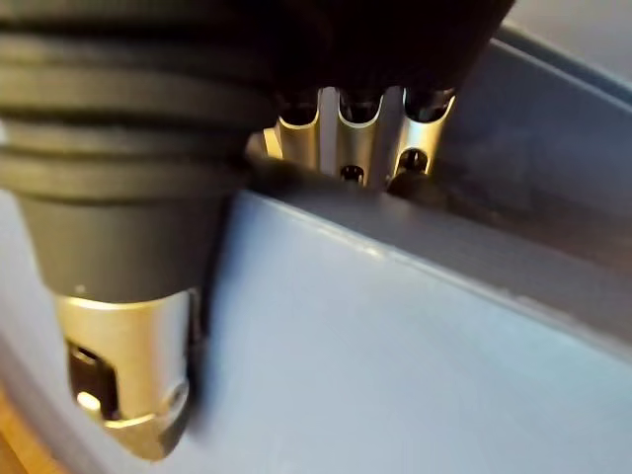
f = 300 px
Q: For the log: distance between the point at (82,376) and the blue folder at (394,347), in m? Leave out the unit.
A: 0.074
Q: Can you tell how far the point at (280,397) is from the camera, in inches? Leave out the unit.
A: 3.2
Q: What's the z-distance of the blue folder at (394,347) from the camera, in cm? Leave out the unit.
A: 6.6
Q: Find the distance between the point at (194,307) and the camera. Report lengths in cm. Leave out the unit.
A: 7.6
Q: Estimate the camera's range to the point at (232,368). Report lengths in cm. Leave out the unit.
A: 8.6
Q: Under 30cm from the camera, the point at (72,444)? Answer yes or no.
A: Yes
